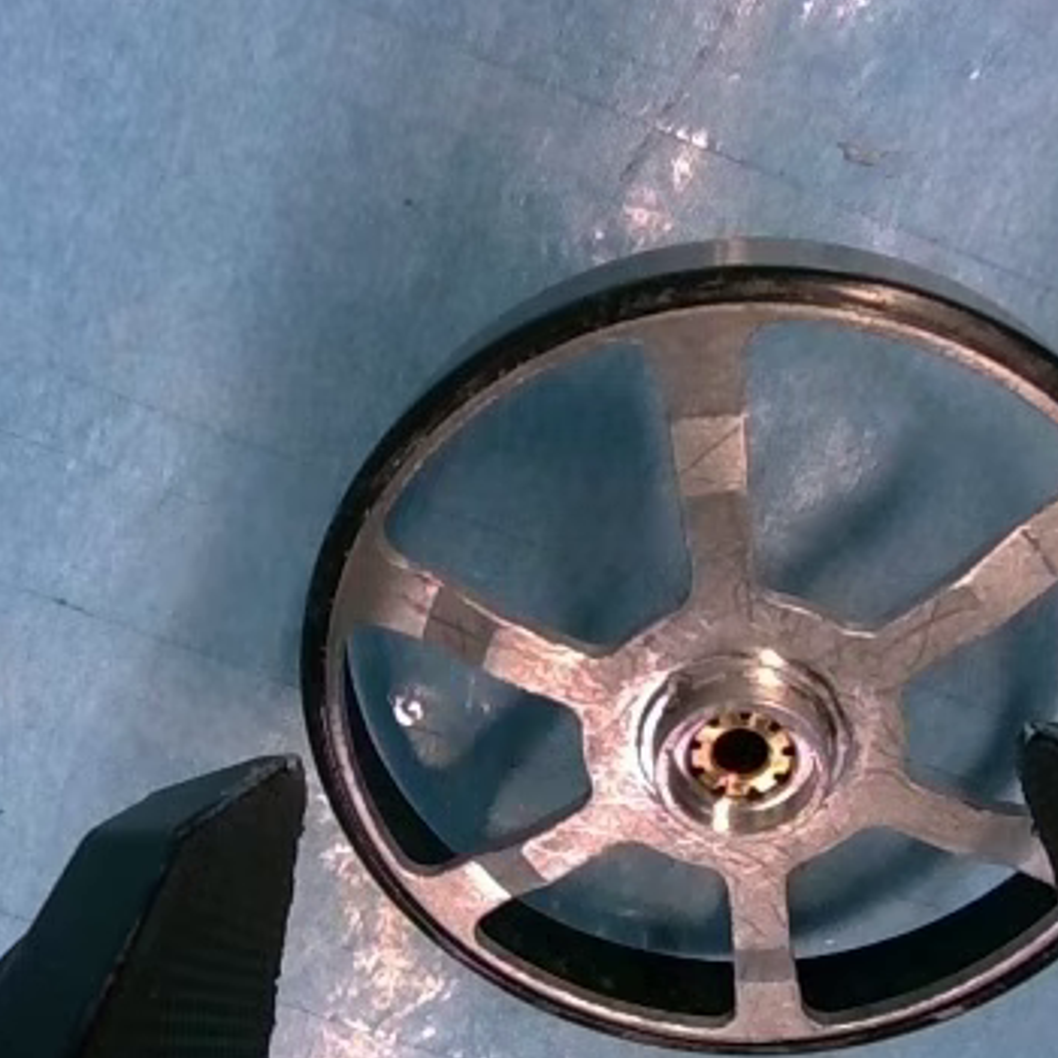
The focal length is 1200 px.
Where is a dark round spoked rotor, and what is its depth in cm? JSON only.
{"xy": [745, 739], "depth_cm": 11.4}
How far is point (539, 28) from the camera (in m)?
0.113
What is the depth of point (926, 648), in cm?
10.9
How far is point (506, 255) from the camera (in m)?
0.119
